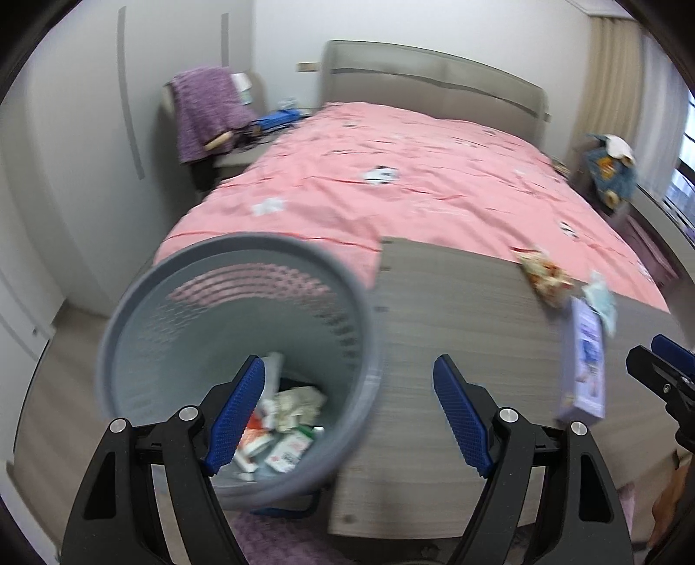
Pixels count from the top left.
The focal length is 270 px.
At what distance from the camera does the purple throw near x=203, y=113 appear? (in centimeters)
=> 79.8 cm
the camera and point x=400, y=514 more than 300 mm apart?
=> No
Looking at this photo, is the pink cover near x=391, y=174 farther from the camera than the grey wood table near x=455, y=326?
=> Yes
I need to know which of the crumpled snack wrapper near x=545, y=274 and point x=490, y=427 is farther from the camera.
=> The crumpled snack wrapper near x=545, y=274
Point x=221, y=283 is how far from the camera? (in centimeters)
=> 30.0 cm
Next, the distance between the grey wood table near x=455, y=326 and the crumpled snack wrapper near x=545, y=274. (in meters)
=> 0.152 m
